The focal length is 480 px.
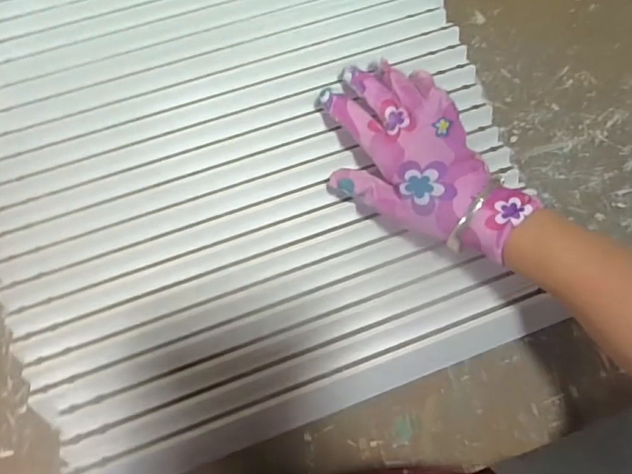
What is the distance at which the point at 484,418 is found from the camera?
43.0 centimetres

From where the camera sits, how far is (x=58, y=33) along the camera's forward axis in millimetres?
398

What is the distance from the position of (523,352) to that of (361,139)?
0.788 feet

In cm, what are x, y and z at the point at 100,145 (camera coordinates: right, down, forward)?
(-18.3, -8.0, 40.2)

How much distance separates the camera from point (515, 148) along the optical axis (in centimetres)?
45.2

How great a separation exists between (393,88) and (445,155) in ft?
0.248

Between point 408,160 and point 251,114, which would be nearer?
point 408,160

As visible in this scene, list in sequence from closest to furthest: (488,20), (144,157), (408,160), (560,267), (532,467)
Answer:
1. (560,267)
2. (408,160)
3. (144,157)
4. (488,20)
5. (532,467)

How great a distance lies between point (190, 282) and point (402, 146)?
20.8 cm

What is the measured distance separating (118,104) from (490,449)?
17.10 inches

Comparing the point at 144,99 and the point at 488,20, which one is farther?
the point at 488,20

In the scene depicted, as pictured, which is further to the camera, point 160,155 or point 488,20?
point 488,20

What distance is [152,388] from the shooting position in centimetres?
39.0

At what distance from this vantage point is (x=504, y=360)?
43.5cm

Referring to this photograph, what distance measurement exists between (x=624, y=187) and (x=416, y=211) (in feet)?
0.815

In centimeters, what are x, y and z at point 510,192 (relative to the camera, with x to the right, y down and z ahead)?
(14.0, -3.4, 33.9)

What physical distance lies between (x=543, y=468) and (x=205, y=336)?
0.984 meters

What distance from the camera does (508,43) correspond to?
46.5cm

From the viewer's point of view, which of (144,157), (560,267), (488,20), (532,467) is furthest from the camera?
(532,467)

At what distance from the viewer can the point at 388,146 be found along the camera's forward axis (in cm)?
36.4

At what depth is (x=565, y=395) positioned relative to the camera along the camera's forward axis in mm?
433

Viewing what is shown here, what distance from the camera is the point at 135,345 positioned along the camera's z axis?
395 mm

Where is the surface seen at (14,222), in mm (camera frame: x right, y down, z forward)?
(-242, -14, 388)
